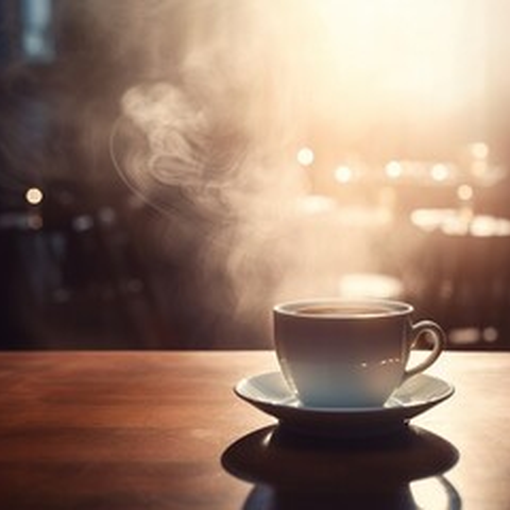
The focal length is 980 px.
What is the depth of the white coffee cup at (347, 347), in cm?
75.9
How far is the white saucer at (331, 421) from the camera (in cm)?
71.6
